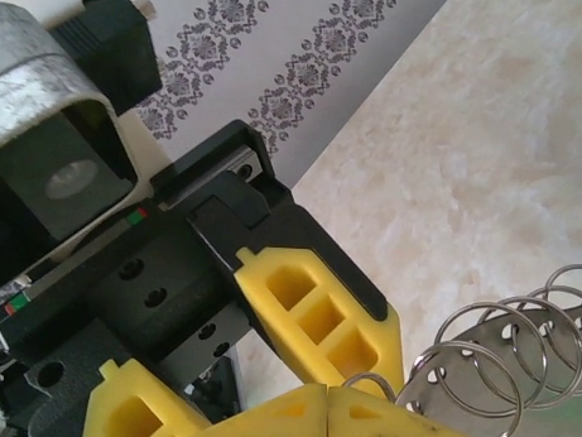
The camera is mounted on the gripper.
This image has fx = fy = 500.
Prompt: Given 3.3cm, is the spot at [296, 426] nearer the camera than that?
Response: no

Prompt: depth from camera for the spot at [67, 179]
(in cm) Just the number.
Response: 9.3

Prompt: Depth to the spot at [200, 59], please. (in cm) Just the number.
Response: 66.6

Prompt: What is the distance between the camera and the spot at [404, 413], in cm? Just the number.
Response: 7.7

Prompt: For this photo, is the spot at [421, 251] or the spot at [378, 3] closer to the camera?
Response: spot at [421, 251]

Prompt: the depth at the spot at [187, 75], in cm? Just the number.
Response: 67.0

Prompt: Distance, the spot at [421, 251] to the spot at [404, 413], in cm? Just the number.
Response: 37.2

